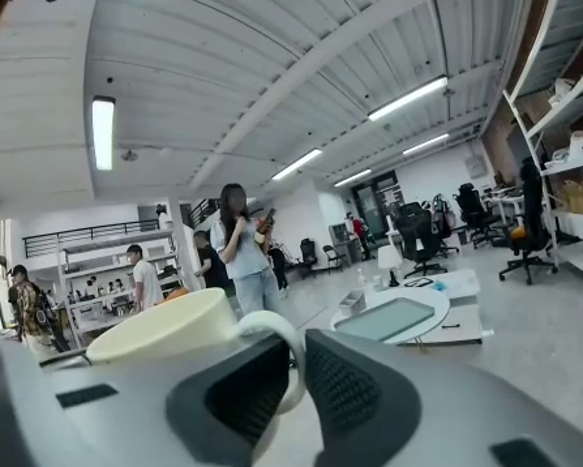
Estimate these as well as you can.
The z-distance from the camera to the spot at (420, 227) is 7.9 ft.
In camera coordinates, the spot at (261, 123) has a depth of 9.0 ft.
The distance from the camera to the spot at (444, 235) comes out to 10.7 ft.
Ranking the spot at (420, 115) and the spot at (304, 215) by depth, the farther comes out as the spot at (304, 215).
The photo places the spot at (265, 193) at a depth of 18.2 ft.
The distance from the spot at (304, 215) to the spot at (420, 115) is 12.9 ft.
